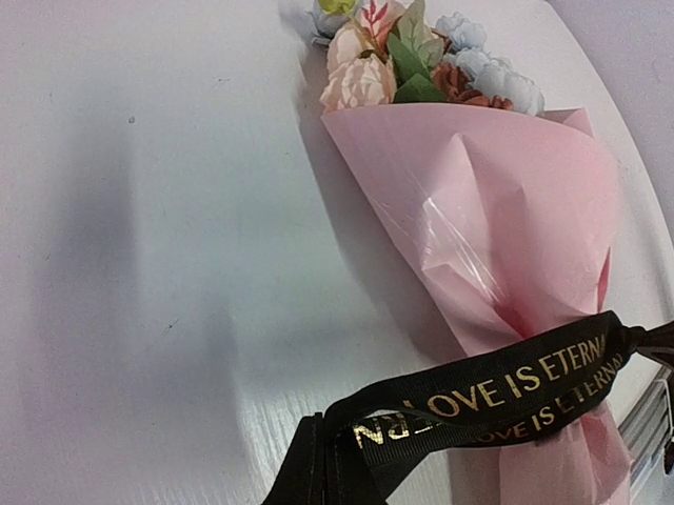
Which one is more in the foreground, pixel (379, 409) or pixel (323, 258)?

pixel (379, 409)

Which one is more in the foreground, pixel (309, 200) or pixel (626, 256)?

pixel (309, 200)

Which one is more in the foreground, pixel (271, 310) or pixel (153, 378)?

pixel (153, 378)

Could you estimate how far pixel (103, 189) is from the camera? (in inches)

6.4 inches

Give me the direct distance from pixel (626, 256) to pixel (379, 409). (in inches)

16.9 inches

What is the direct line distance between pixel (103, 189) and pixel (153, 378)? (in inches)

3.9 inches

